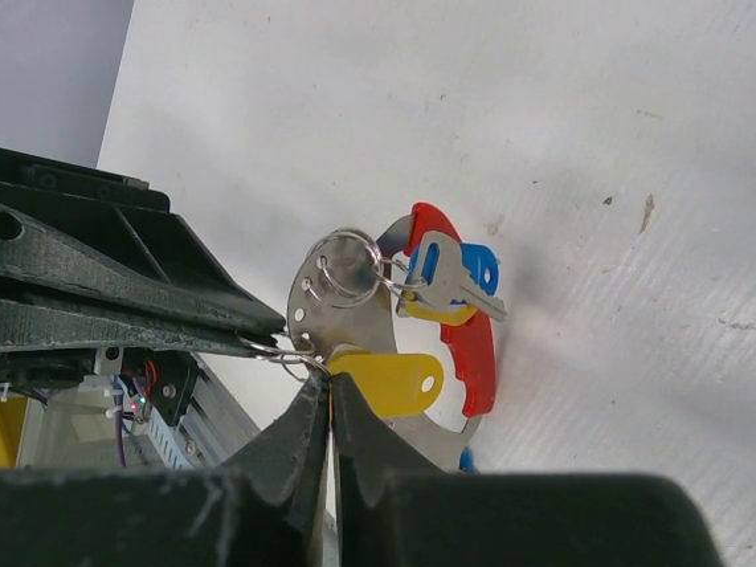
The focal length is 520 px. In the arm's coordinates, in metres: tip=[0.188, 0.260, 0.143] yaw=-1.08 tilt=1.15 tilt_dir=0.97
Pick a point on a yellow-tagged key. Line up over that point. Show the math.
Yellow-tagged key: at (400, 384)
Where the gripper would land: (406, 379)
Error right in the picture ≈ -0.002 m
Error up in the picture ≈ -0.002 m
Picture right, in the arm's axes = (cos(yaw), sin(yaw)) = (cos(-1.08), sin(-1.08)) = (0.471, -0.882)
Picture up, in the arm's axes = (-sin(yaw), cos(yaw)) = (0.882, 0.471)
Move = error right · picture right + error up · picture up = -0.002 · (0.471, -0.882) + (-0.002) · (0.882, 0.471) = (-0.003, 0.001) m
Target = tip + move = (0.188, 0.260) + (-0.003, 0.001) = (0.185, 0.261) m
Length of the move = √((-0.003)² + 0.001²) = 0.003 m
Lined up to begin with (within 0.02 m)? 0.003 < 0.02, so yes
